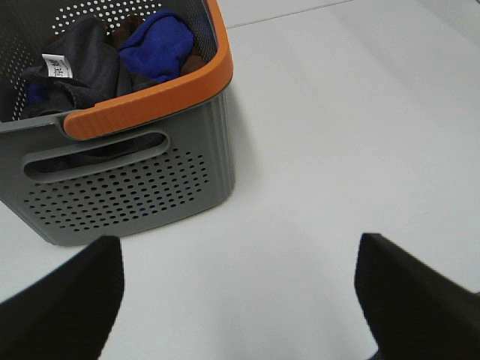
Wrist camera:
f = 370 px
Relative to my fingers, the towel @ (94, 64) is on my left.
From the wrist cam's viewpoint, getting the tool on the towel means going up.
The forward distance from the fingertips along the approach axis to the towel is 0.406 m.
